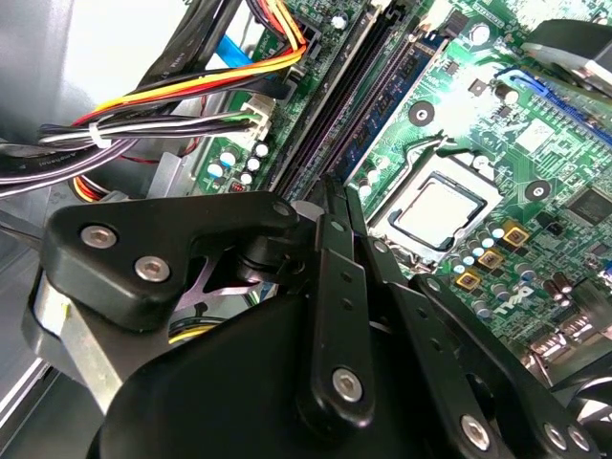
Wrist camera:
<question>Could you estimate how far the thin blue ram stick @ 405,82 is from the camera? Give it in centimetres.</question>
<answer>The depth is 16.9 cm.</answer>
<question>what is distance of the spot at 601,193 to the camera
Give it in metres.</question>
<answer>It's about 0.191 m away.</answer>
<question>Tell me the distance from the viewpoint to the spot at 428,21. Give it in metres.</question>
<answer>Roughly 0.143 m.</answer>
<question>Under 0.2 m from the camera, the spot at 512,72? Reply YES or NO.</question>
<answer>YES.</answer>
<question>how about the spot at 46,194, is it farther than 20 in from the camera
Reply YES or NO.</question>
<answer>NO.</answer>
